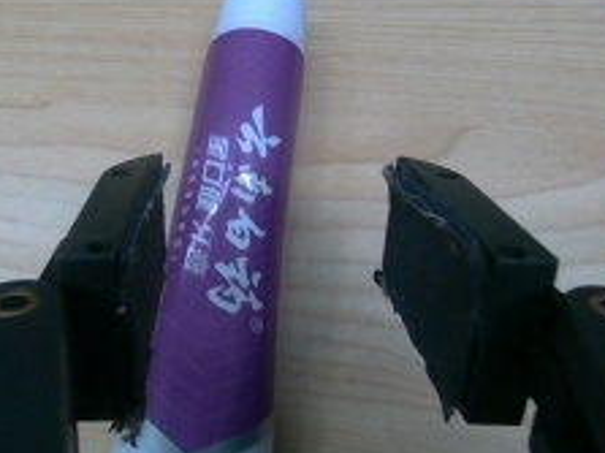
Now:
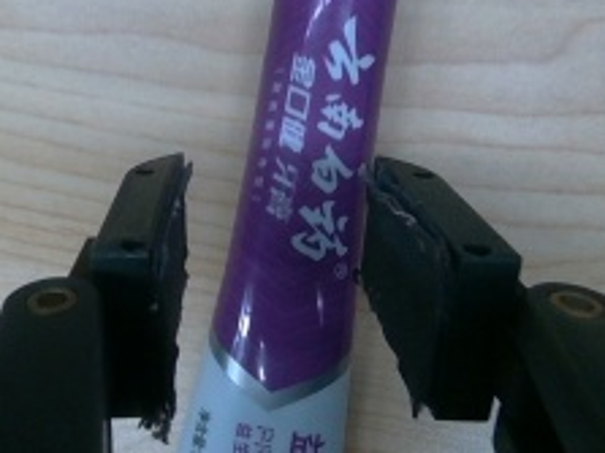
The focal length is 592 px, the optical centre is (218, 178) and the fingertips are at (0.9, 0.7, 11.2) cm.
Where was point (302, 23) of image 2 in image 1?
[217, 111]
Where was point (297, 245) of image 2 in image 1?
[213, 298]
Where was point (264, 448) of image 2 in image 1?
out of view
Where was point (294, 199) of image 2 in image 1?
[210, 255]
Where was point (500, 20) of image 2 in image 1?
[393, 129]
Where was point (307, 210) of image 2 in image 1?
[222, 265]
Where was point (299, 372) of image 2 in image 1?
[216, 432]
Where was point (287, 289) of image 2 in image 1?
[203, 342]
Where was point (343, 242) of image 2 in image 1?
[258, 297]
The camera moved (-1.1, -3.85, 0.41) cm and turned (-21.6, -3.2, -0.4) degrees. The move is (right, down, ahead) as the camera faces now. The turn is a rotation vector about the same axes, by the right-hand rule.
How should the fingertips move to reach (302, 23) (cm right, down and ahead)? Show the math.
In image 1: (217, 111)
Lens distortion: small
With the camera's turn undone = (217, 111) rotated by (21.6, 3.2, 0.4) degrees = (254, -138)
Parallax in y = -138 - 23 = -161 px
Pixels from centre = -138 - 178 = -316 px
Depth = (focal length × move down - pixels from centre × move ahead) / parallax = (592 × (-3.85) - (-316) × 0.41) / (-161) = (-2279.2 - (-129.56)) / (-161) = -2149.64 / (-161) = 13.4 cm
Right of the camera = (x - centre x) × depth / focal length = (302 - 218) × 13.4 / 592 = 1.9 cm
Down from the camera = (y - centre y) × depth / focal length = (23 - 178) × 13.4 / 592 = -3.5 cm
From the fingertips = (right, down, depth) - fingertips = (1.9, -3.5, 13.4) - (0.9, 0.7, 11.2) = (1.0, -4.2, 2.2) cm
Between the fingers? no
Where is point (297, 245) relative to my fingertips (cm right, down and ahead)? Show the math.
In image 1: (213, 298)
Lens distortion: small
With the camera's turn undone = (213, 298) rotated by (21.6, 3.2, 0.4) degrees = (246, 72)
Parallax in y = 72 - 245 = -173 px
Pixels from centre = 72 - 178 = -106 px
Depth = (focal length × move down - pixels from centre × move ahead) / parallax = (592 × (-3.85) - (-106) × 0.41) / (-173) = (-2279.2 - (-43.46)) / (-173) = -2235.74 / (-173) = 12.9 cm
Right of the camera = (x - centre x) × depth / focal length = (297 - 218) × 12.9 / 592 = 1.7 cm
Down from the camera = (y - centre y) × depth / focal length = (245 - 178) × 12.9 / 592 = 1.5 cm
From the fingertips = (right, down, depth) - fingertips = (1.7, 1.5, 12.9) - (0.9, 0.7, 11.2) = (0.8, 0.8, 1.7) cm
Between the fingers? maybe
